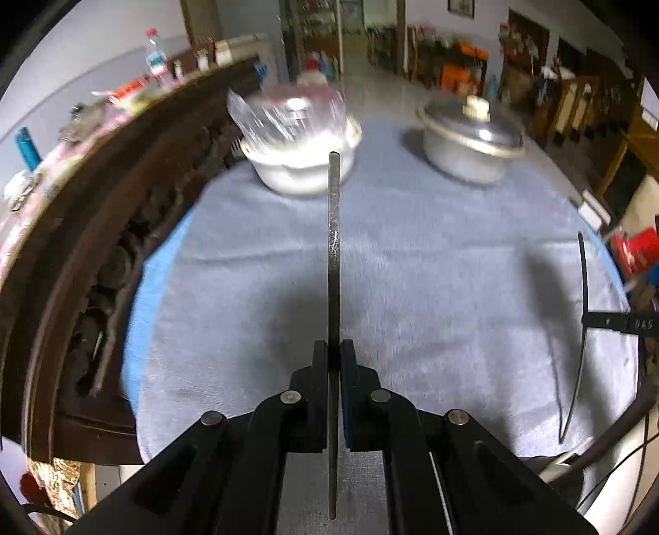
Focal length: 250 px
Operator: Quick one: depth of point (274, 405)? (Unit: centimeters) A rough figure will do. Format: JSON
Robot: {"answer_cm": 8}
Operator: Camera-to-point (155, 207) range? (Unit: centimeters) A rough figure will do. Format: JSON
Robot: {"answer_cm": 31}
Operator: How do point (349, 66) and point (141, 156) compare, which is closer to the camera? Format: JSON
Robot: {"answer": "point (141, 156)"}
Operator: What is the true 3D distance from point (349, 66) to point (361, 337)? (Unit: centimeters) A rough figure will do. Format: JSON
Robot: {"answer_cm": 486}
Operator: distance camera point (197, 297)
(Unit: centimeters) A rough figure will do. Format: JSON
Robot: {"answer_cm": 28}
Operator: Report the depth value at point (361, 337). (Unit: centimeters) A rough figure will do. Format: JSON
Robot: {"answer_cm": 25}
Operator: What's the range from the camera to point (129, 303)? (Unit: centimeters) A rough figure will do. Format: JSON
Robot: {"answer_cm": 27}
